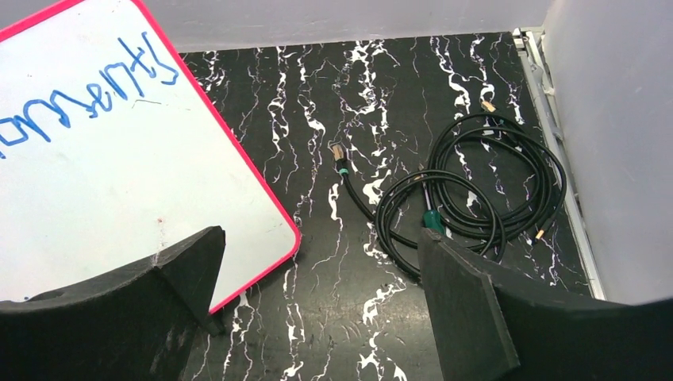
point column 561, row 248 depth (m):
0.403
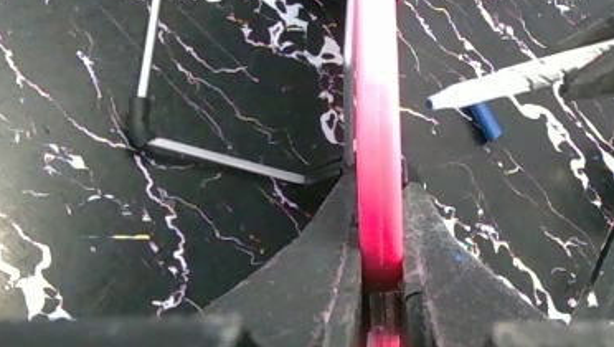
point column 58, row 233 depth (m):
0.346
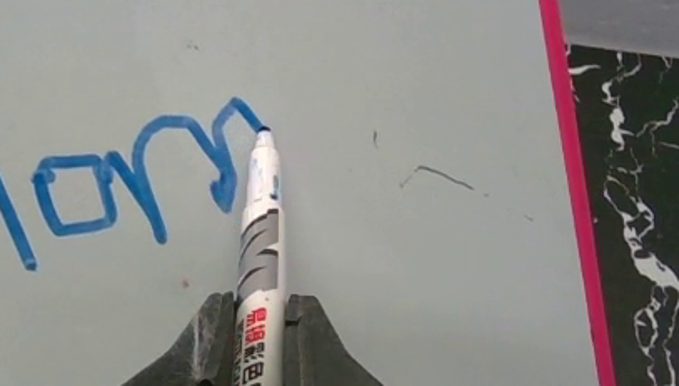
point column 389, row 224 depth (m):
0.192
